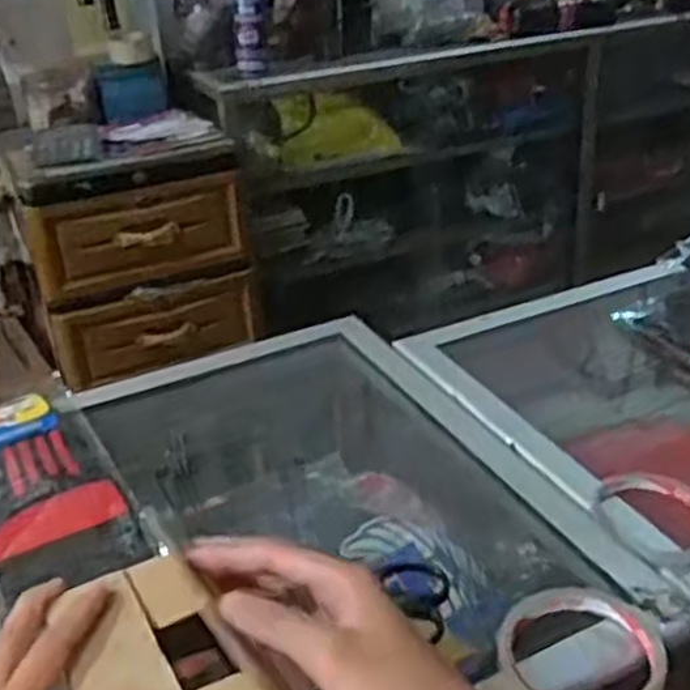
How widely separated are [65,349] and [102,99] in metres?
0.516

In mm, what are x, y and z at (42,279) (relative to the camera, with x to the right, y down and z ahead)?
(-569, -124, 1643)

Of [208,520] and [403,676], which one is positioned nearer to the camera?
[403,676]

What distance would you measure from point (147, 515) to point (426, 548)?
0.204m

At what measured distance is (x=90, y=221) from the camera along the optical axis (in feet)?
5.339

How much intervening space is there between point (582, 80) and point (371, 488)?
69.28 inches

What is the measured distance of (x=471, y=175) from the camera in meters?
2.237

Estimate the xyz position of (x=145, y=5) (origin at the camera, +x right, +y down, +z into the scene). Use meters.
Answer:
(-0.439, -0.747, 1.926)

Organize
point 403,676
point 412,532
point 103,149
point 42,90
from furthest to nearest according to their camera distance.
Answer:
point 42,90
point 103,149
point 412,532
point 403,676

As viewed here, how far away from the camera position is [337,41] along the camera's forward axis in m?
2.003

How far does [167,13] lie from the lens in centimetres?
196.1

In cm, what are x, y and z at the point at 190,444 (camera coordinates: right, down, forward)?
(-15.6, 10.0, 87.6)

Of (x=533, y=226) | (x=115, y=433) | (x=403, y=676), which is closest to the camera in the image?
(x=403, y=676)

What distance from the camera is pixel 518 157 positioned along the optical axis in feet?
7.451

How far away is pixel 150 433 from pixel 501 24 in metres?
1.628

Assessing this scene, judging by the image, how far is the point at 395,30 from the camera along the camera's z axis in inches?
78.88

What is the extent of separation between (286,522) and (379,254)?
155.5 centimetres

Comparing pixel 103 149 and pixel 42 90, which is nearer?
pixel 103 149

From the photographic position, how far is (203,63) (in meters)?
1.992

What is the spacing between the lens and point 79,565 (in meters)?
0.549

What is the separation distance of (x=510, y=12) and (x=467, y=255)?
23.87 inches

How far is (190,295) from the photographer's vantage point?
1774mm

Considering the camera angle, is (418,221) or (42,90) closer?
(42,90)
